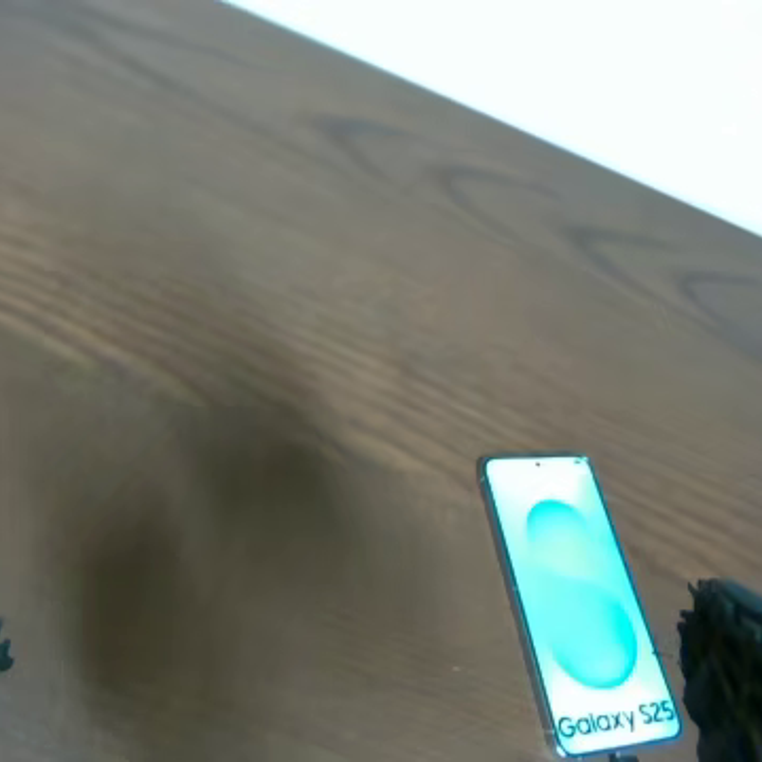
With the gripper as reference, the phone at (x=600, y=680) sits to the right.
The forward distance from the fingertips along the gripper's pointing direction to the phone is 15.5 centimeters.
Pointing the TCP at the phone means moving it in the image down.
